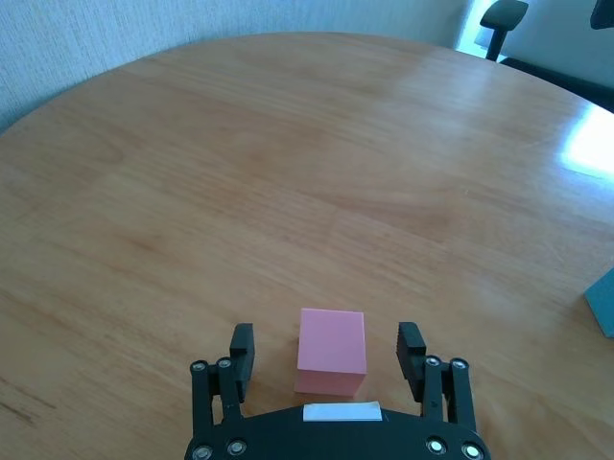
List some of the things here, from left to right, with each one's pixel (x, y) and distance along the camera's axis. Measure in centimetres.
1. pink cube: [332, 358]; 16.4 cm
2. teal cube: [600, 296]; 21.9 cm

